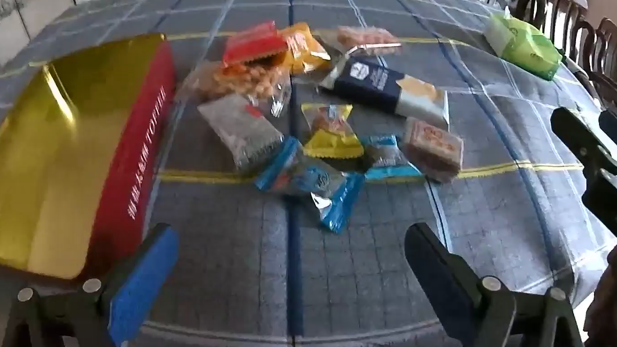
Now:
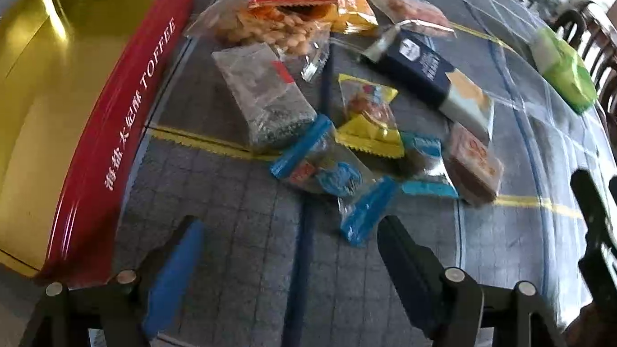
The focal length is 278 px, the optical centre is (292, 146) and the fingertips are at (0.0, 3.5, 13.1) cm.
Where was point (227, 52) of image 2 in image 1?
[208, 105]
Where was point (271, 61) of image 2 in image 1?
[243, 105]
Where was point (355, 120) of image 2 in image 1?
[317, 135]
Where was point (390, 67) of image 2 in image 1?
[344, 89]
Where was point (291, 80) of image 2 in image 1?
[260, 116]
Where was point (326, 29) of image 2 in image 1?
[286, 72]
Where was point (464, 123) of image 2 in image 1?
[418, 116]
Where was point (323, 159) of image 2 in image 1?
[296, 169]
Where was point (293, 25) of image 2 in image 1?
[259, 75]
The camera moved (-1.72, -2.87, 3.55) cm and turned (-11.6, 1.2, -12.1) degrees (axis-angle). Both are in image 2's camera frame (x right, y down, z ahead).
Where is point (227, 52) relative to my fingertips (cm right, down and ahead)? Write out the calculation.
Match in image 1: (208, 105)
Lens distortion: small
Corrected for the turn = (208, 105) rotated by (11.6, -1.2, 12.1) degrees = (214, 26)
Disparity in y = 26 − 52 = -26 px
Pixels from centre = 26 − 146 = -120 px
Depth = (focal length × move down − pixels from centre × move ahead) / disparity = (278 × (-2.87) − (-120) × 3.55) / (-26) = (-797.86 − (-426)) / (-26) = -371.86 / (-26) = 14.3 cm
Right of the camera ≈ -3.6 cm
Down from the camera ≈ -5.1 cm
From the fingertips = (right, down, depth) − fingertips = (-3.6, -5.1, 14.3) − (0.0, 3.5, 13.1) = (-3.6, -8.6, 1.2) cm
Between the fingers? no
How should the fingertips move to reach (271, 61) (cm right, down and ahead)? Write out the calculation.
Match in image 1: (243, 105)
Lens distortion: small
Corrected for the turn = (243, 105) rotated by (11.6, -1.2, 12.1) degrees = (251, 34)
Disparity in y = 34 − 61 = -27 px
Pixels from centre = 34 − 146 = -112 px
Depth = (focal length × move down − pixels from centre × move ahead) / disparity = (278 × (-2.87) − (-112) × 3.55) / (-27) = (-797.86 − (-397.6)) / (-27) = -400.26 / (-27) = 14.8 cm
Right of the camera ≈ -1.2 cm
Down from the camera ≈ -4.7 cm
From the fingertips = (right, down, depth) − fingertips = (-1.2, -4.7, 14.8) − (0.0, 3.5, 13.1) = (-1.2, -8.2, 1.7) cm
Between the fingers? no
